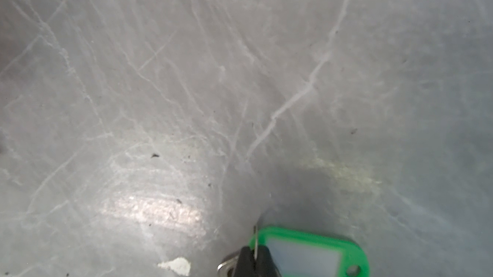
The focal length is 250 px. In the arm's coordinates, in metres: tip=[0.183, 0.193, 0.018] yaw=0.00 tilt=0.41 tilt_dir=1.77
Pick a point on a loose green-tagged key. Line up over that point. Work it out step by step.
Loose green-tagged key: at (315, 263)
Going straight down, the gripper lands at: (253, 247)
Error right in the image ≈ 0.025 m
Error up in the image ≈ -0.004 m
Image right, in the arm's axes = (cos(yaw), sin(yaw)) = (cos(0.00), sin(0.00)) = (1.000, 0.000)
Image up, in the arm's axes = (-sin(yaw), cos(yaw)) = (0.000, 1.000)
Move = error right × image right + error up × image up = 0.025 × (1.000, 0.000) + (-0.004) × (0.000, 1.000) = (0.025, -0.004) m
New position = tip + move = (0.183, 0.193) + (0.025, -0.004) = (0.208, 0.189) m
Distance to move = √(0.025² + (-0.004)²) = 0.025 m
Lined up already (within 0.02 m)? 0.025 ≥ 0.02, so no
